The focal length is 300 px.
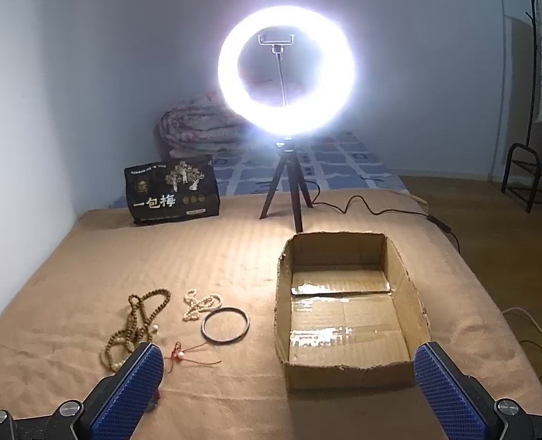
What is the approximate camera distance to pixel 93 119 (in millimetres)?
860

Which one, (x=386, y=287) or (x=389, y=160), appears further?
(x=389, y=160)

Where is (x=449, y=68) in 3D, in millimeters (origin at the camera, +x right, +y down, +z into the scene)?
(1128, -1038, 1520)

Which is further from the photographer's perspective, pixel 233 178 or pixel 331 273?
pixel 233 178

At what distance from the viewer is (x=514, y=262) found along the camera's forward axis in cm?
95.3

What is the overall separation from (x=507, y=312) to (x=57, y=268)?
4.281 ft

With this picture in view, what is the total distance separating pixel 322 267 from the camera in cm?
49.7

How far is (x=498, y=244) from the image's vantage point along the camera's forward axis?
3.561ft

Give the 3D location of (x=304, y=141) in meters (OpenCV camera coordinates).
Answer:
(0.163, -0.395, 1.465)

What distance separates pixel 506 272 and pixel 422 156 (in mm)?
1127

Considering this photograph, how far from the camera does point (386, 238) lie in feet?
1.523

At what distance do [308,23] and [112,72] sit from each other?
84.6 cm

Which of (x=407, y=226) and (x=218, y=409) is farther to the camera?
(x=407, y=226)

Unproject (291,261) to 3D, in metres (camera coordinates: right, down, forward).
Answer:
(0.035, 0.069, 0.494)

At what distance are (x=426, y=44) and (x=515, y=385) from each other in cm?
193.5

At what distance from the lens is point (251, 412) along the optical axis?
280mm

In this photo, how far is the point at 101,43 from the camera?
2.723 ft

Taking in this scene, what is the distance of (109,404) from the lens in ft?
0.211

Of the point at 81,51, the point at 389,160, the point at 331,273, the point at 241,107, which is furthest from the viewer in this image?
the point at 389,160

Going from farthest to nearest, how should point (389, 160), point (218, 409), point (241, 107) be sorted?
point (389, 160), point (241, 107), point (218, 409)

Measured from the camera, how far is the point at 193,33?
1.531 m

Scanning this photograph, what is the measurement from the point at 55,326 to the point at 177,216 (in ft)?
1.313

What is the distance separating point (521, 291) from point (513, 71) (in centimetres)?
168.3
